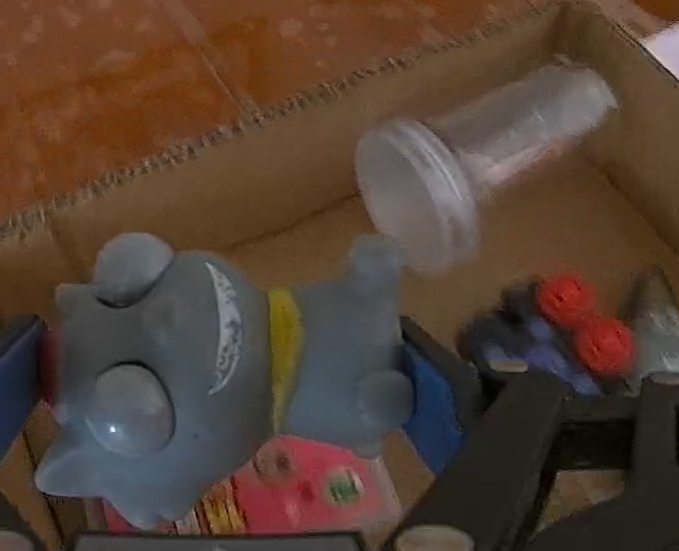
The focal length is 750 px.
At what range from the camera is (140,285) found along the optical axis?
127 millimetres

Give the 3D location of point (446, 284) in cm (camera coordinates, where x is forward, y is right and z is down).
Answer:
(26.6, 3.8, 0.4)

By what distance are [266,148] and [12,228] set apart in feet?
0.266

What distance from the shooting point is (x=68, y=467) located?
12.3cm

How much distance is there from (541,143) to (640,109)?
4.7cm

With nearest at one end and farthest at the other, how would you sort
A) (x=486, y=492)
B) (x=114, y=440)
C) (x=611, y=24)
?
(x=486, y=492)
(x=114, y=440)
(x=611, y=24)

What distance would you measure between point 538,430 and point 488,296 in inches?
7.03

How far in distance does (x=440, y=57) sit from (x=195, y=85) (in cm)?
12.9

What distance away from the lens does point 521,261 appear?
272 mm

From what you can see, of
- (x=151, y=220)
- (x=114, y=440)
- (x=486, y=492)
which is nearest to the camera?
(x=486, y=492)

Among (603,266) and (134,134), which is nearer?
(603,266)

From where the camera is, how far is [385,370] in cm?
12.7

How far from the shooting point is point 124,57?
32.9cm

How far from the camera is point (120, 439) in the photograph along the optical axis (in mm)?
115

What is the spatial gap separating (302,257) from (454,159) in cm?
6.8

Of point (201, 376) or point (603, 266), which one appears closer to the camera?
point (201, 376)

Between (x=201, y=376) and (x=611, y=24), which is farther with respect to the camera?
(x=611, y=24)

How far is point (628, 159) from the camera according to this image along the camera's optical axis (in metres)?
0.278

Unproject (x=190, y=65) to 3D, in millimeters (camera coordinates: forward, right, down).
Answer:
(330, -68, -97)

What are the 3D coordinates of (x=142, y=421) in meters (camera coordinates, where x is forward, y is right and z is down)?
(0.115, -0.031, 0.024)

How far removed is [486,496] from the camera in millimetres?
75

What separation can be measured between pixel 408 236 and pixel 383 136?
36mm

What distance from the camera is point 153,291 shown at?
0.412 ft
